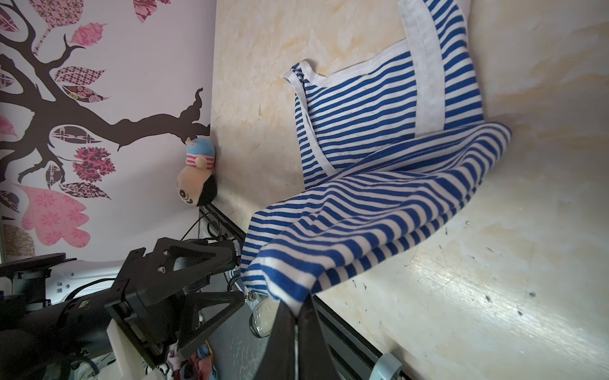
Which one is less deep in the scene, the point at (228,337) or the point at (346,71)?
the point at (346,71)
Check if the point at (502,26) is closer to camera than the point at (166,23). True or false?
true
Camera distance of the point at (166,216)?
26.7 inches
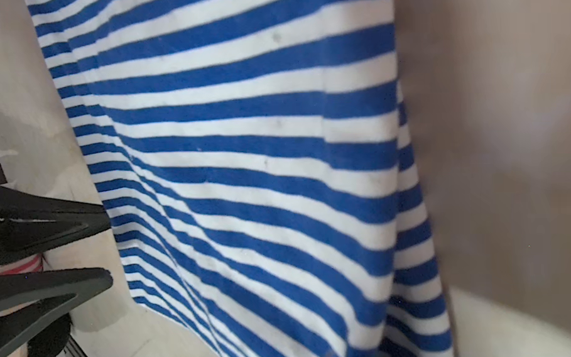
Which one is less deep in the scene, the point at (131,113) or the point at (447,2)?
the point at (447,2)
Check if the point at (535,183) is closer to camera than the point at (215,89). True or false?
true
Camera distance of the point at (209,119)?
4.9 inches
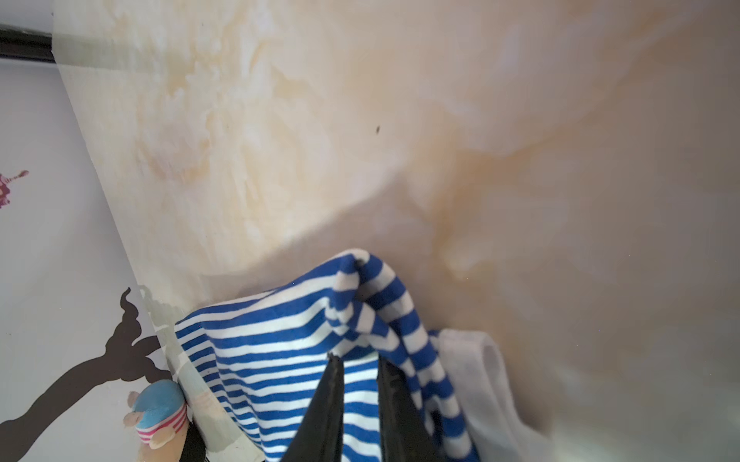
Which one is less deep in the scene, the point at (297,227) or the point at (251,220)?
the point at (297,227)
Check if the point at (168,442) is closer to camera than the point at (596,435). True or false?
false
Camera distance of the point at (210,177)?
6.5 inches
